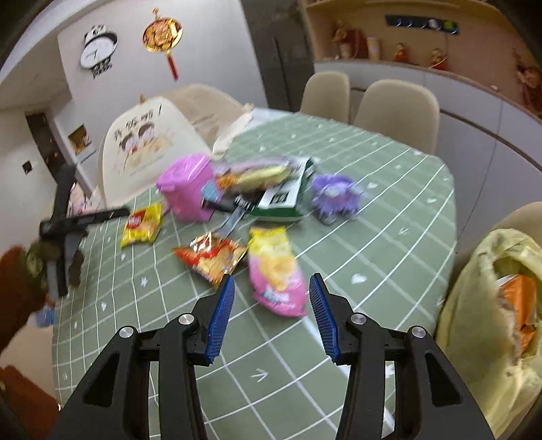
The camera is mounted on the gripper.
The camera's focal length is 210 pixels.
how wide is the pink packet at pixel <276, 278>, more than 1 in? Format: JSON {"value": true}
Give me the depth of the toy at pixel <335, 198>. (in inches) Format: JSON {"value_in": 10.4}
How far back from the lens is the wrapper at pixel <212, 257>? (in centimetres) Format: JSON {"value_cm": 25.5}
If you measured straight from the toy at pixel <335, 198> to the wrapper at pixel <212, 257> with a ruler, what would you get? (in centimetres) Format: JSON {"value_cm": 17.5}
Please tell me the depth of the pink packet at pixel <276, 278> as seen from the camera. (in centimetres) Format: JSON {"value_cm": 21.8}
